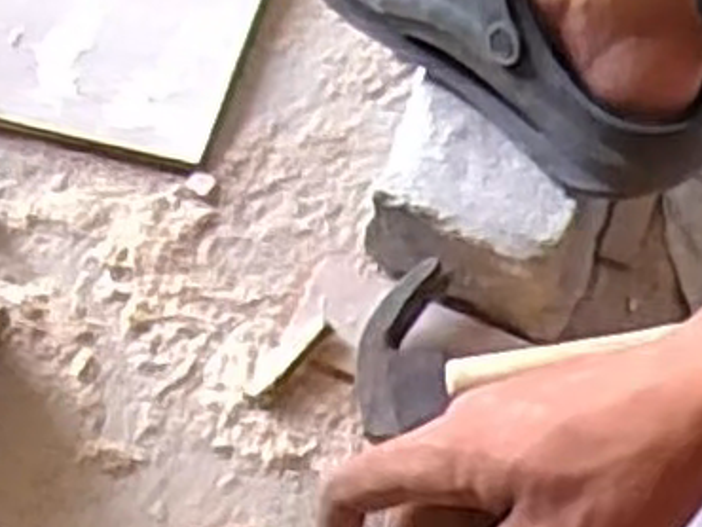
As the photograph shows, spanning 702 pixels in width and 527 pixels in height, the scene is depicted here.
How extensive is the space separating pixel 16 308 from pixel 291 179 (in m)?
0.18

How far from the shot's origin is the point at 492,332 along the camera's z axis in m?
0.72

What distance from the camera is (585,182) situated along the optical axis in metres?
0.67

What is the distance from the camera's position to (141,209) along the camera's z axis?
0.76 meters

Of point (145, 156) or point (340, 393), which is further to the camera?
point (145, 156)

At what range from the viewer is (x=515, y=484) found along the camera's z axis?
0.39m

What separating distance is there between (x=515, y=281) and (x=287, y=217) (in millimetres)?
151

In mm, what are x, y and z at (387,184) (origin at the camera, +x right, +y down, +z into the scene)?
(19, -42, 694)

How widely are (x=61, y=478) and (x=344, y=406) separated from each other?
0.16 meters

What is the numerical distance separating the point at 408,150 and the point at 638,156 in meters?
0.12

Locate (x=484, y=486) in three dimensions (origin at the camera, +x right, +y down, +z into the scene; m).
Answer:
(0.040, 0.066, 0.393)

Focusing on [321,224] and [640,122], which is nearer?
[640,122]

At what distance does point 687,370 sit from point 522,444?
0.169ft

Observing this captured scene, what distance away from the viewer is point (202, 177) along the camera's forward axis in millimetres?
775

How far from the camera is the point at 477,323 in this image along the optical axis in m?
0.72

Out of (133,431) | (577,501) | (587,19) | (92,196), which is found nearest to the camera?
(577,501)

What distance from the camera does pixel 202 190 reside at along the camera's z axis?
2.534 ft

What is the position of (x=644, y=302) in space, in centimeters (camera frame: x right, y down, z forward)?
(16.2, 2.2, 74.0)

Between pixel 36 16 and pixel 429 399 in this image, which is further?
pixel 36 16

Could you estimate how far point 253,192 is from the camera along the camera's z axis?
77.4cm

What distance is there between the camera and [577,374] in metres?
0.40

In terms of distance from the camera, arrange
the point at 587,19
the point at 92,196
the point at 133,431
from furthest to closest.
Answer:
1. the point at 92,196
2. the point at 133,431
3. the point at 587,19

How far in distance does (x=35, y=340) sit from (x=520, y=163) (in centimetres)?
28.3
